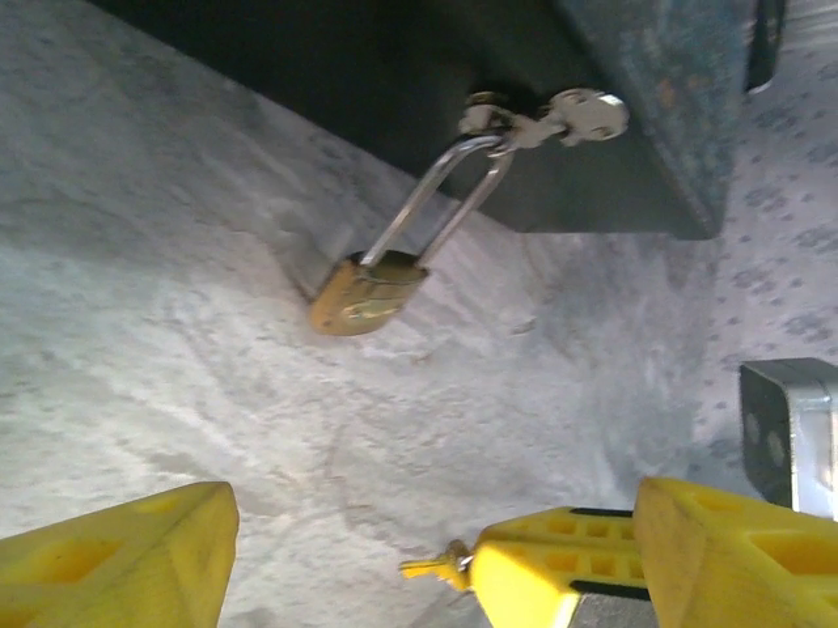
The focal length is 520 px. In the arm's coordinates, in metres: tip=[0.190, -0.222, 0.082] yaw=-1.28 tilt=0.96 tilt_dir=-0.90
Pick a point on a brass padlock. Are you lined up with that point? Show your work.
Brass padlock: pixel (371, 284)
Spot straight below the gripper: (221, 426)
Error right in the image ≈ 0.032 m
Error up in the image ≈ 0.036 m
Image right, in the arm's axes = (cos(yaw), sin(yaw)) = (cos(-1.28), sin(-1.28)) = (0.287, -0.958)
Image up, in the arm's axes = (-sin(yaw), cos(yaw)) = (0.958, 0.287)
Move = error right * image right + error up * image up = 0.032 * (0.287, -0.958) + 0.036 * (0.958, 0.287) = (0.044, -0.020) m
Goal = tip + move = (0.190, -0.222) + (0.044, -0.020) = (0.234, -0.242) m
Length of the move = sqrt(0.044^2 + (-0.020)^2) = 0.048 m
Lined up (within 0.02 m)? 0.048 >= 0.02, so no
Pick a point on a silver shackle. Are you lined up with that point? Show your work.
Silver shackle: pixel (492, 143)
Spot straight below the gripper: (221, 426)
Error right in the image ≈ 0.037 m
Error up in the image ≈ 0.070 m
Image right, in the arm's axes = (cos(yaw), sin(yaw)) = (cos(-1.28), sin(-1.28)) = (0.287, -0.958)
Image up, in the arm's axes = (-sin(yaw), cos(yaw)) = (0.958, 0.287)
Move = error right * image right + error up * image up = 0.037 * (0.287, -0.958) + 0.070 * (0.958, 0.287) = (0.078, -0.015) m
Goal = tip + move = (0.190, -0.222) + (0.078, -0.015) = (0.268, -0.237) m
Length of the move = sqrt(0.078^2 + (-0.015)^2) = 0.079 m
Lined up (within 0.02 m)? 0.079 >= 0.02, so no
